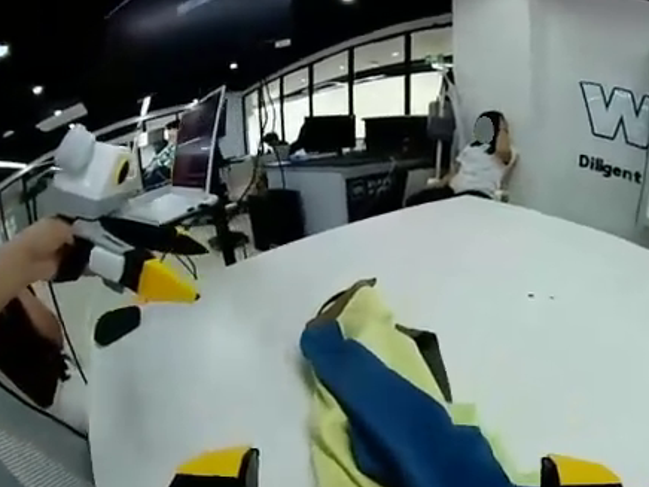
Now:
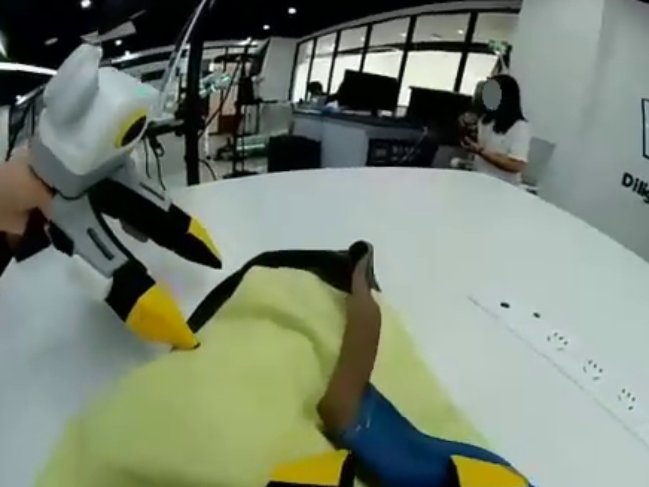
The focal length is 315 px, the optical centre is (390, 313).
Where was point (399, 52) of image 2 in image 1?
[344, 86]
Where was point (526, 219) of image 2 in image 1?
[517, 231]
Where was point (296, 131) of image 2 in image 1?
[272, 185]
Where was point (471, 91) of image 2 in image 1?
[424, 112]
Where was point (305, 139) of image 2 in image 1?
[284, 190]
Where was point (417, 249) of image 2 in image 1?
[465, 275]
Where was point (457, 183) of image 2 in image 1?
[455, 213]
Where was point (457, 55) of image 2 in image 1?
[401, 79]
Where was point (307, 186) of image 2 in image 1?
[355, 242]
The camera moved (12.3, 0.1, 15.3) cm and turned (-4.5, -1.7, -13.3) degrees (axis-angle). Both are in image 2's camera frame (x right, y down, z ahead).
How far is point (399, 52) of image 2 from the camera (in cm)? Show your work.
In image 1: (344, 86)
Lens distortion: too large to triangulate
Depth ≈ 311.9 cm
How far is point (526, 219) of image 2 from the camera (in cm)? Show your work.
In image 1: (517, 231)
Lens distortion: too large to triangulate
Depth ≈ 53.8 cm
